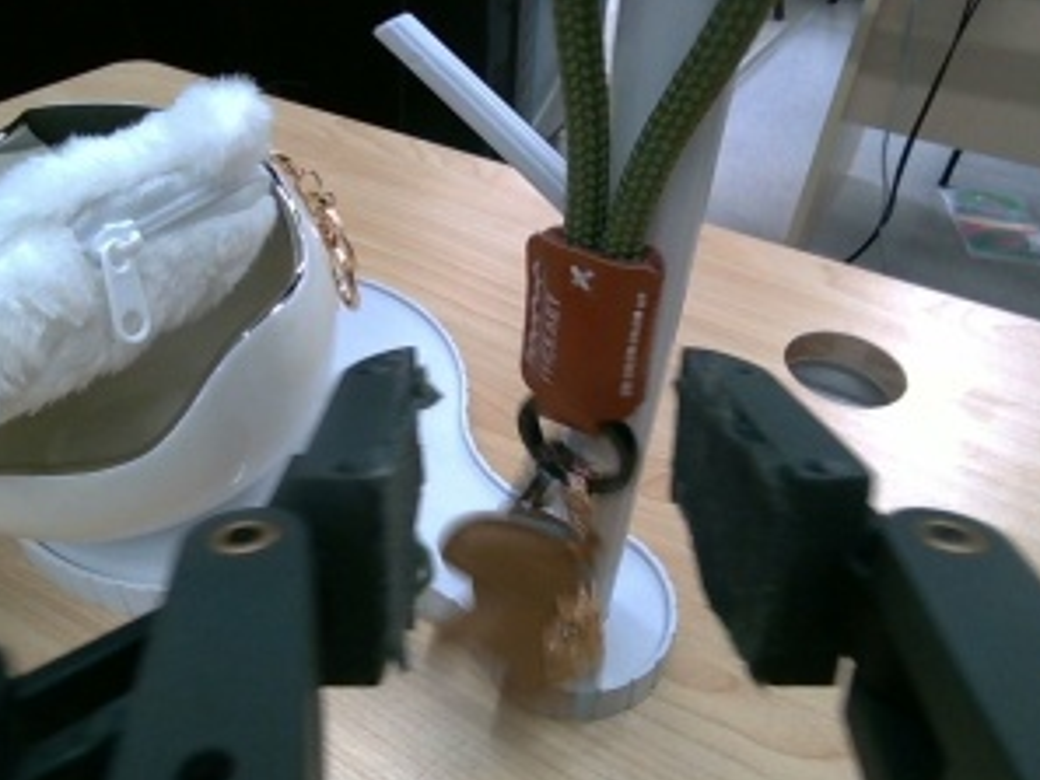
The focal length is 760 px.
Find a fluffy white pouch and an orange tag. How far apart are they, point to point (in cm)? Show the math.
Fluffy white pouch: at (127, 222), depth ≈ 16.0 cm
Orange tag: at (590, 292), depth ≈ 11.3 cm
Gap in the image plane ≈ 9.3 cm
Depth gap = 16.0 − 11.3 = 4.7 cm
Total distance = √(gap in the image plane² + depth gap²) = √(9.3² + 4.7²) = 10.4 cm
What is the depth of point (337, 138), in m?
0.48
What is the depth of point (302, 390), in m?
0.21
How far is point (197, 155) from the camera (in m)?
0.17
